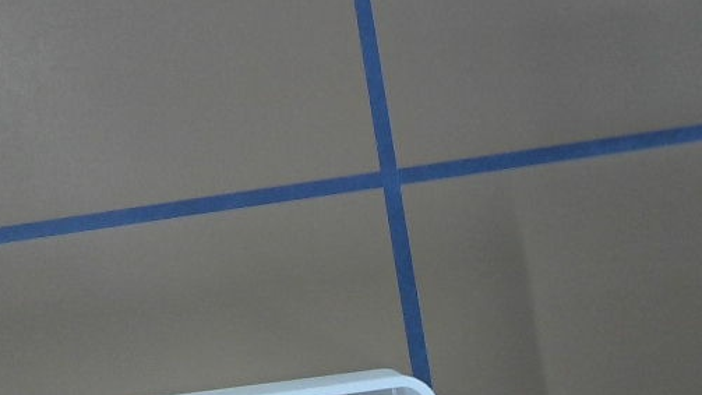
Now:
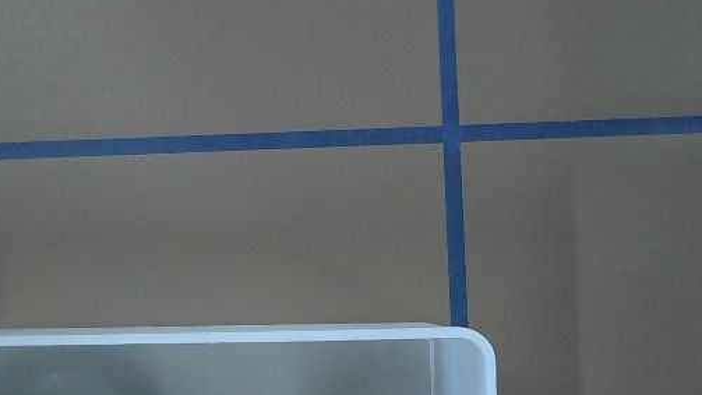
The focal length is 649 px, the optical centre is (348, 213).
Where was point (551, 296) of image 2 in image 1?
[508, 329]
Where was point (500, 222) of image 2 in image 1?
[448, 260]
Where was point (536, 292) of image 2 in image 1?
[492, 326]
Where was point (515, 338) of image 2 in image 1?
[477, 375]
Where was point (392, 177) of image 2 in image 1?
[337, 227]
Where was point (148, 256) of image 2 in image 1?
[102, 332]
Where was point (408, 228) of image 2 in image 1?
[358, 276]
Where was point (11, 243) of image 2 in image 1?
out of view
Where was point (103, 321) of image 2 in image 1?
out of view
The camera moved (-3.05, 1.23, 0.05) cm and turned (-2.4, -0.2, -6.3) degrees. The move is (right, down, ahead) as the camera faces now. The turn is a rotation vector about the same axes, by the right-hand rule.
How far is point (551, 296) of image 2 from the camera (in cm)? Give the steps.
Match in image 1: (508, 329)
Lens distortion: small
Corrected for the turn = (508, 329) rotated by (2.4, 0.2, 6.3) degrees = (497, 318)
Parallax in x = 497 − 551 = -54 px
Pixels from centre = 497 − 348 = 149 px
Depth = (focal length × move right − pixels from centre × move ahead) ÷ parallax = (649 × (-3.05) − 149 × 0.05) ÷ (-54) = (-1979.45 − 7.45) ÷ (-54) = -1986.9 ÷ (-54) = 36.8 cm
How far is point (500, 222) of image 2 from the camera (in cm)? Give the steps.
Match in image 1: (448, 260)
Lens distortion: small
Corrected for the turn = (448, 260) rotated by (2.4, 0.2, 6.3) degrees = (446, 244)
Parallax in x = 446 − 500 = -54 px
Pixels from centre = 446 − 348 = 98 px
Depth = (focal length × move right − pixels from centre × move ahead) ÷ parallax = (649 × (-3.05) − 98 × 0.05) ÷ (-54) = (-1979.45 − 4.9) ÷ (-54) = -1984.35 ÷ (-54) = 36.7 cm
